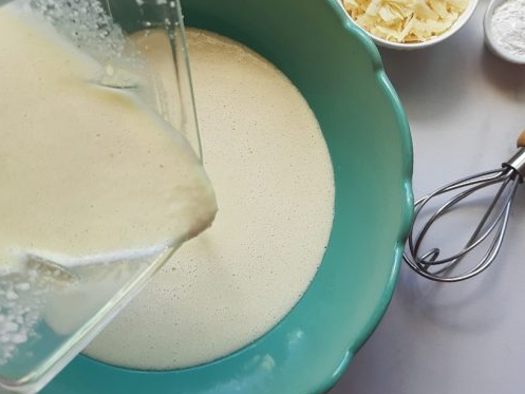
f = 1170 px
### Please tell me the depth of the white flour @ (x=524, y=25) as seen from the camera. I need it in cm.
Its depth is about 74.1 cm.

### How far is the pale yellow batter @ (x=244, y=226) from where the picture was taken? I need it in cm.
Roughly 71.1 cm from the viewpoint.

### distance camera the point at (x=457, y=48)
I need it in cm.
It's about 75.5 cm away.

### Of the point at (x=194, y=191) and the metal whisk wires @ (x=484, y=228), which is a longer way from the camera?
The metal whisk wires @ (x=484, y=228) is deeper.

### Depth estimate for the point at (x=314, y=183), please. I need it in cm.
The point at (x=314, y=183) sits about 72.3 cm away.

